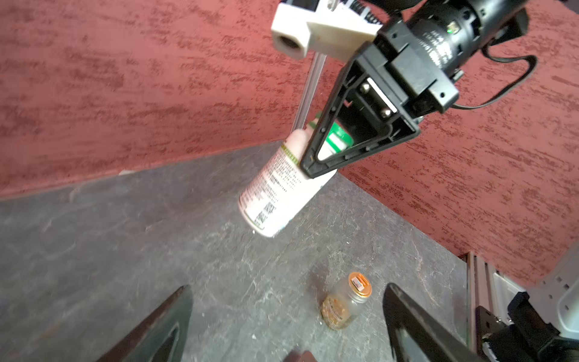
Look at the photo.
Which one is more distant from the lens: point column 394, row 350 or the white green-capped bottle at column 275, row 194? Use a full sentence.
Between point column 394, row 350 and the white green-capped bottle at column 275, row 194, the object deeper in the scene is the white green-capped bottle at column 275, row 194.
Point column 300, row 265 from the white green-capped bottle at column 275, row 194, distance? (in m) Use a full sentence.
In the real scene, point column 300, row 265 and the white green-capped bottle at column 275, row 194 are separated by 0.290 m, point to point.
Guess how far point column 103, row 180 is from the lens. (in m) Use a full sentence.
From the viewpoint of this photo, point column 103, row 180 is 0.424 m away.
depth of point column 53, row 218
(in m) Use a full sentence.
The distance from the camera to point column 53, row 218 is 0.339 m.
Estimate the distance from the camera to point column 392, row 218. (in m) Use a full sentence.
From the viewpoint of this photo, point column 392, row 218 is 0.647 m away.
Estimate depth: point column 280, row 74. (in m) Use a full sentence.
From the viewpoint of this photo, point column 280, row 74 is 0.679 m away.
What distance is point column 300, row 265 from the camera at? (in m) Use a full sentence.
In this image, the depth of point column 300, row 265 is roughly 0.413 m.
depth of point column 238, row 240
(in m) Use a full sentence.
Point column 238, row 240 lies at roughly 0.414 m from the camera.
